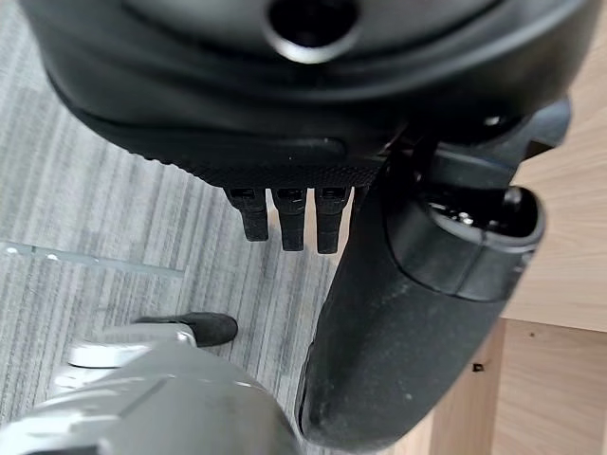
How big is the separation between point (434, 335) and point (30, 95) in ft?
2.338

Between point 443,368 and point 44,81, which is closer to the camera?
point 443,368

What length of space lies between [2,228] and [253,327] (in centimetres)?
45.3

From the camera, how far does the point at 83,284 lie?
49.8 centimetres

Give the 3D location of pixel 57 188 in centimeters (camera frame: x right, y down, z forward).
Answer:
(-44.6, -8.7, 48.9)

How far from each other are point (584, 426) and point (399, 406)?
570 mm

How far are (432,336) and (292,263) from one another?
0.590 meters

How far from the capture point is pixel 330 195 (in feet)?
0.425

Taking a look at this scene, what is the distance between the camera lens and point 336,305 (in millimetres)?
73

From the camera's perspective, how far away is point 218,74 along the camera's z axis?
0.139 ft

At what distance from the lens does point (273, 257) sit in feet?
2.061

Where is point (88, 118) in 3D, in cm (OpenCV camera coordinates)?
(-4.2, -2.2, 5.2)

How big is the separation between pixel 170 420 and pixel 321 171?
19.2cm

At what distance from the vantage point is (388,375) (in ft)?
0.221

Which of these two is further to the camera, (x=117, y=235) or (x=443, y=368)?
(x=117, y=235)

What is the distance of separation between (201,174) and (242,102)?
1.91 inches

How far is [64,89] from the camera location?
0.048 metres

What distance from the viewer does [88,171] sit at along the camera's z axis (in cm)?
51.0

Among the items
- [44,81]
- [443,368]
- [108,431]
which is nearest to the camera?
[443,368]

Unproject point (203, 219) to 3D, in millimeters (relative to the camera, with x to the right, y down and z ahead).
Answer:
(-230, -39, 578)

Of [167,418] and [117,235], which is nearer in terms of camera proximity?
[167,418]

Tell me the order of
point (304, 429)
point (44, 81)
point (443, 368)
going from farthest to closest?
point (44, 81)
point (304, 429)
point (443, 368)

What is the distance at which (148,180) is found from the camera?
21.44 inches
